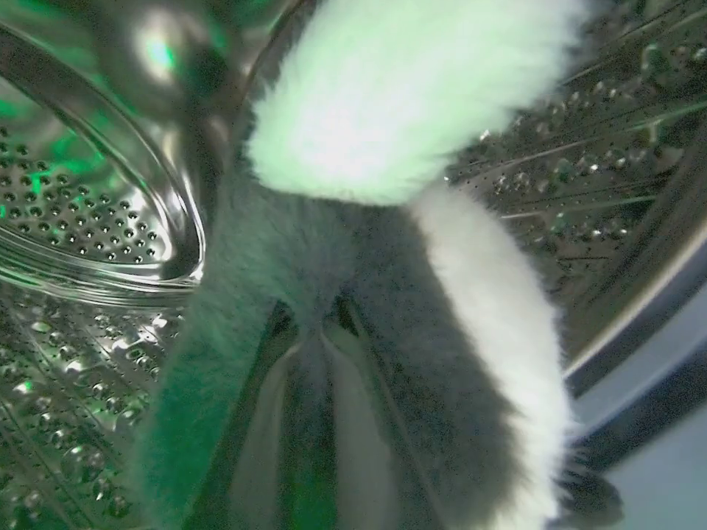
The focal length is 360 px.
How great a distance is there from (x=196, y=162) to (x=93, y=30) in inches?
4.92

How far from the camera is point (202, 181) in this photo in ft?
1.101

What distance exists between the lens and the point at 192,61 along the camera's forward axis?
26.7 centimetres

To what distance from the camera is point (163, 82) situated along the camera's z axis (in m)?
0.268

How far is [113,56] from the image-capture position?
0.794 ft

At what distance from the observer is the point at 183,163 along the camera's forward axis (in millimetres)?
320

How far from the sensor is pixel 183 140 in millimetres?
307

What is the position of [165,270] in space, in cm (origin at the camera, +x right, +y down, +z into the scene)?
(-20.1, 0.6, 36.2)

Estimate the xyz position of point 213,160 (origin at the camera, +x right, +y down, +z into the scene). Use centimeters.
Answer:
(-13.4, -9.9, 32.4)

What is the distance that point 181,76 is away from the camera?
0.271m

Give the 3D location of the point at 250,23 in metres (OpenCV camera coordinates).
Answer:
(-0.080, -0.190, 0.266)

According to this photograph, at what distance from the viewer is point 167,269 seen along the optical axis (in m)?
0.363

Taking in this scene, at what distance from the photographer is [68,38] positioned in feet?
0.733

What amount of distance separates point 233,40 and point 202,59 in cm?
2.9
